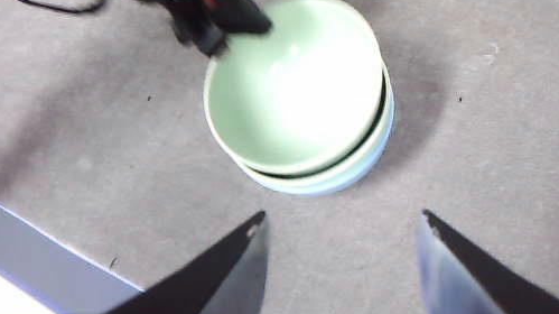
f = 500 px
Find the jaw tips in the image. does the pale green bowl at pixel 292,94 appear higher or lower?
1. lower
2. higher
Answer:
2
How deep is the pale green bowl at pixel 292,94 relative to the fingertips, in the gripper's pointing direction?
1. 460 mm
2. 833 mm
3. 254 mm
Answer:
3
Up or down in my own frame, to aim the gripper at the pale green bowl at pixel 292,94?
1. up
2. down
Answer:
2
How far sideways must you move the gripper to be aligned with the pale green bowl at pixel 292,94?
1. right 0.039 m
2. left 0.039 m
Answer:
2
